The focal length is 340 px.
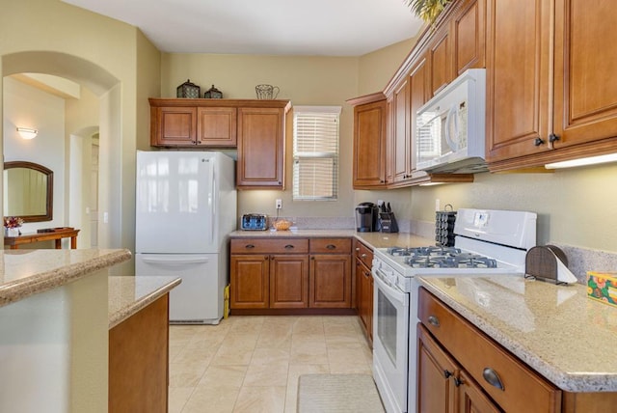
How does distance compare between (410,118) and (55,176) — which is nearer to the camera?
(410,118)

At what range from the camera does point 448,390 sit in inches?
49.8

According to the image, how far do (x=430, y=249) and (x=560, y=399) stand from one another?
4.89ft

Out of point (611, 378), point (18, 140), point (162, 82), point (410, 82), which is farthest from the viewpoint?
point (18, 140)

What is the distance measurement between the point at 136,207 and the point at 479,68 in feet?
10.6

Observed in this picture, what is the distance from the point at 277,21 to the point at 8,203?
4752mm

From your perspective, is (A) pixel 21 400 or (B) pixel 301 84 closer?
(A) pixel 21 400

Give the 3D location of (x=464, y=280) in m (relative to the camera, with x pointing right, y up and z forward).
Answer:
(0.70, -0.33, 1.51)

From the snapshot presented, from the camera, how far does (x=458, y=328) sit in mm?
1208

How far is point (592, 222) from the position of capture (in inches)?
54.0

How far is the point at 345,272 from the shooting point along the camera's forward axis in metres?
3.68

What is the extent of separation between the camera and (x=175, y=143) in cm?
388

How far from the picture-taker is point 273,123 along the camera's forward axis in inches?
153

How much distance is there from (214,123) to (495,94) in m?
3.07

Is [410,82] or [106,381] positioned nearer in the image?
[106,381]

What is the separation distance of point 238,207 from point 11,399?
11.4ft

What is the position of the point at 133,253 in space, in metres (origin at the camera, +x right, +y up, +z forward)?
(-1.87, -0.50, 3.60)

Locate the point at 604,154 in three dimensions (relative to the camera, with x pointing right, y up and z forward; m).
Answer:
(0.89, 0.15, 1.01)

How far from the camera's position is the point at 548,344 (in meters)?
0.84

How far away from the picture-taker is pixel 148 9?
10.5ft

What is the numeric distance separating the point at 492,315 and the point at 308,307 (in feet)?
9.18

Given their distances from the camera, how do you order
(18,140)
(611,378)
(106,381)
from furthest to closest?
1. (18,140)
2. (106,381)
3. (611,378)

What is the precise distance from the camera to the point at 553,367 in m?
0.73
